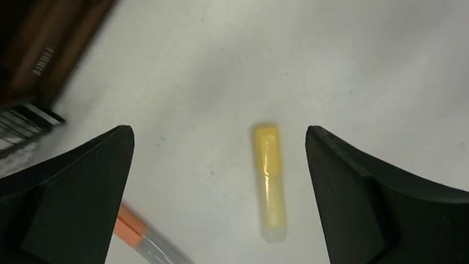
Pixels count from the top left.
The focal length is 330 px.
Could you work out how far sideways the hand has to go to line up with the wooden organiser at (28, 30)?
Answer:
left by 0.160 meters
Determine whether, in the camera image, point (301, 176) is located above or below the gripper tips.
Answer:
below
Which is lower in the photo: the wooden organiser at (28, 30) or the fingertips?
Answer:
the fingertips
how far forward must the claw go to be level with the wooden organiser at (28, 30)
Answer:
0.126 meters
